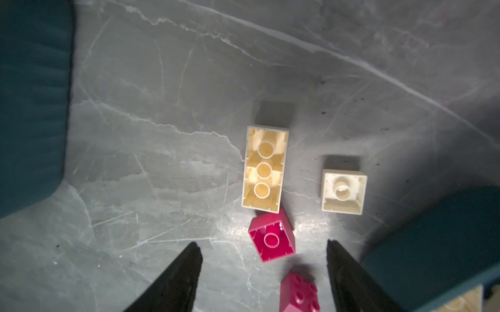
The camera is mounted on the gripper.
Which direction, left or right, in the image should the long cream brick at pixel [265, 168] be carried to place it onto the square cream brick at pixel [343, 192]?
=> right
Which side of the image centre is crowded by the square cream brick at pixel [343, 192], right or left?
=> right
